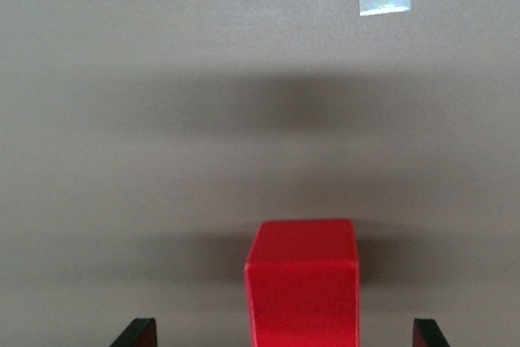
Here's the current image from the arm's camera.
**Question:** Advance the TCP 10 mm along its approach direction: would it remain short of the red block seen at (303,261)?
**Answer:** yes

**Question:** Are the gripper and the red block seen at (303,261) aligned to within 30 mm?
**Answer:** yes

